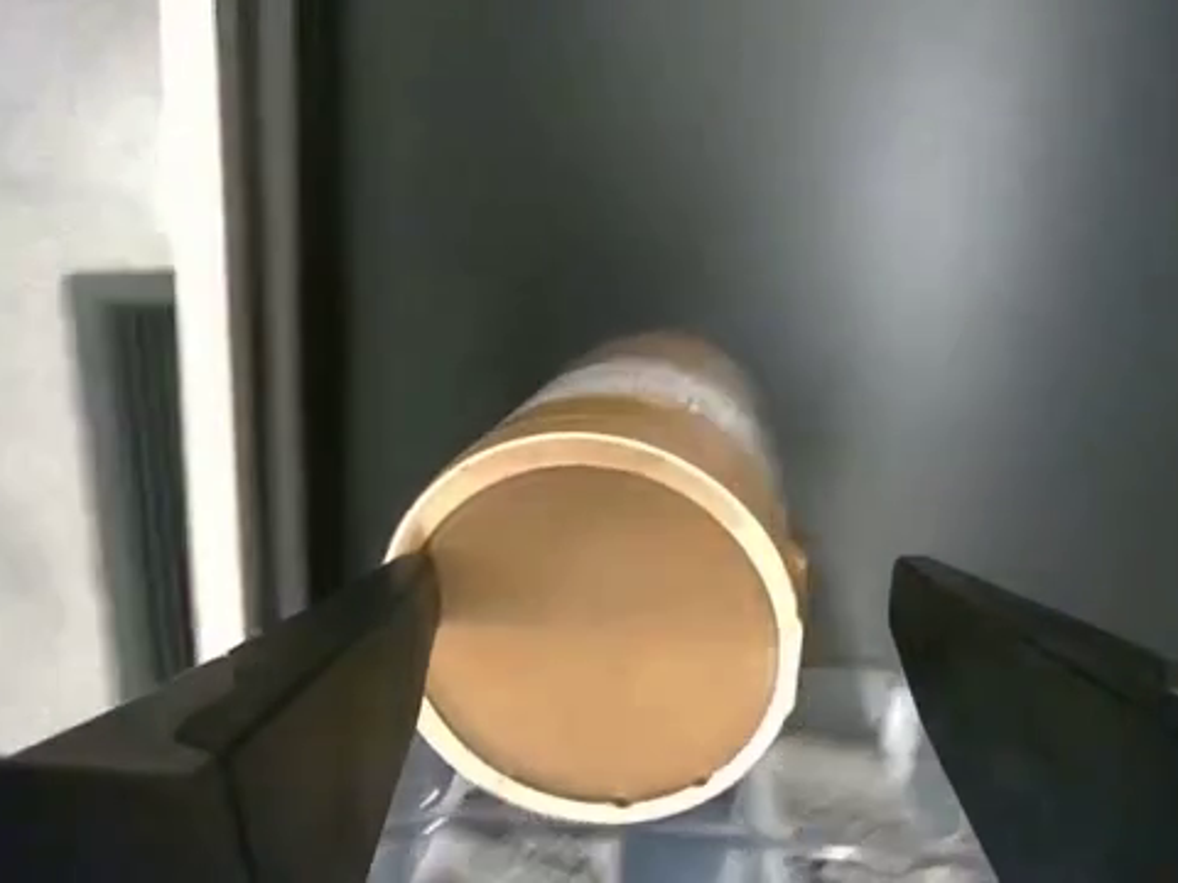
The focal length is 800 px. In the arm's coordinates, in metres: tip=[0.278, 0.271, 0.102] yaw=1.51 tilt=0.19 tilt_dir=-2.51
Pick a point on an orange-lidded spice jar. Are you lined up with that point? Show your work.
Orange-lidded spice jar: at (612, 611)
Going straight down, the gripper lands at: (667, 587)
Gap right in the image ≈ -0.007 m
Gap up in the image ≈ 0.000 m
Image right, in the arm's axes = (cos(yaw), sin(yaw)) = (cos(1.51), sin(1.51)) = (0.061, 0.998)
Image up, in the arm's axes = (-sin(yaw), cos(yaw)) = (-0.998, 0.061)
Move = gap right × image right + gap up × image up = -0.007 × (0.061, 0.998) + 0.000 × (-0.998, 0.061) = (0.000, -0.007) m
Goal = tip + move = (0.278, 0.271) + (0.000, -0.007) = (0.278, 0.264) m
Distance to move = √(0.000² + (-0.007)²) = 0.007 m
Lined up (within 0.02 m)? 0.007 < 0.02, so yes
